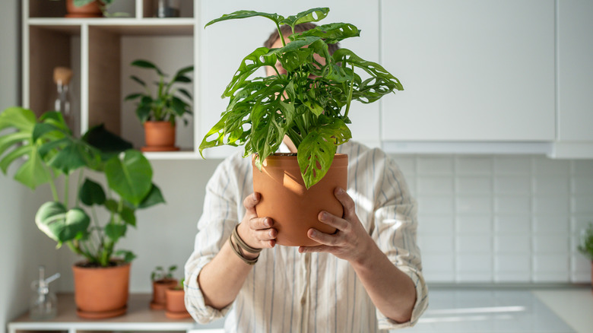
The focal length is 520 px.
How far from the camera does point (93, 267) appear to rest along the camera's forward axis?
181cm

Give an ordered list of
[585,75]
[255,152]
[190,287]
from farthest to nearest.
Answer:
[585,75]
[190,287]
[255,152]

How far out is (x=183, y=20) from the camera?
5.88ft

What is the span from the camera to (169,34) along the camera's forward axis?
2.06 meters

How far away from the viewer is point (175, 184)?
2.17 meters

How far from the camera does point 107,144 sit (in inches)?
70.3

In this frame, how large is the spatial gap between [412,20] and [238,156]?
34.0 inches

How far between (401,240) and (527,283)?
1.29 meters

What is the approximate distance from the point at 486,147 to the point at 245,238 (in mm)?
1225

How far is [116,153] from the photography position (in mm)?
1761

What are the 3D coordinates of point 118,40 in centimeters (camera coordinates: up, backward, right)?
(50, -208, -71)

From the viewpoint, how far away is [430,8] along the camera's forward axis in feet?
5.70

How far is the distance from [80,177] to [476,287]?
1608 mm

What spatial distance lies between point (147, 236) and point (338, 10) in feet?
3.93

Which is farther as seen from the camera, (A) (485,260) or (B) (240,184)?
(A) (485,260)

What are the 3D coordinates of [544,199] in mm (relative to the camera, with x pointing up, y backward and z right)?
(-134, -2117, 1009)

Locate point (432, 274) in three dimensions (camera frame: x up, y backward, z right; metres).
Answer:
(-0.44, -2.12, 0.55)

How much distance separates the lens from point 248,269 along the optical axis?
935 mm

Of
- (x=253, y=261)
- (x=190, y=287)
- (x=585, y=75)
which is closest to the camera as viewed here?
(x=253, y=261)

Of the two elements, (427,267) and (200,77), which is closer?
(200,77)

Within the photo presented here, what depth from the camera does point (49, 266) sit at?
212 centimetres

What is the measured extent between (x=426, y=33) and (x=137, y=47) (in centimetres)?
115

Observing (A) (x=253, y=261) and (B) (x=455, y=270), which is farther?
(B) (x=455, y=270)
